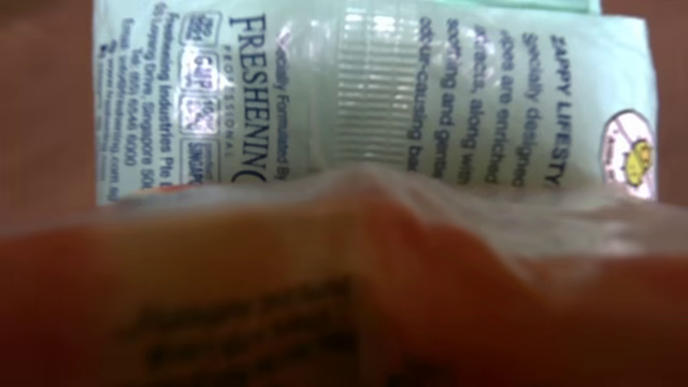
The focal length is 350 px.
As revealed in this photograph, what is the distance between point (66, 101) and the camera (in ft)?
1.388

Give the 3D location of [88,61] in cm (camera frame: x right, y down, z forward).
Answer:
(-31.9, -16.5, 43.0)

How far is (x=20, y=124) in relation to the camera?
420 millimetres

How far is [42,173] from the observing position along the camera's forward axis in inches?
16.21

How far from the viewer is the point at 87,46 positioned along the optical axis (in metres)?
0.433

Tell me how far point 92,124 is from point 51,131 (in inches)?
2.01

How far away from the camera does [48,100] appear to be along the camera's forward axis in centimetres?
42.4

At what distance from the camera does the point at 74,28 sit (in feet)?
1.429

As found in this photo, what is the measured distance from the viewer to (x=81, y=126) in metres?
0.419

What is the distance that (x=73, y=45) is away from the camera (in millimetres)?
432

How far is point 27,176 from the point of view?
412 millimetres

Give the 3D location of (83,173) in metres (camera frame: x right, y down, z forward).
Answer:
(-0.311, -0.025, 0.411)

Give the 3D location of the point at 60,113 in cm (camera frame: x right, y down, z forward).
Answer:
(-34.6, -9.9, 42.1)
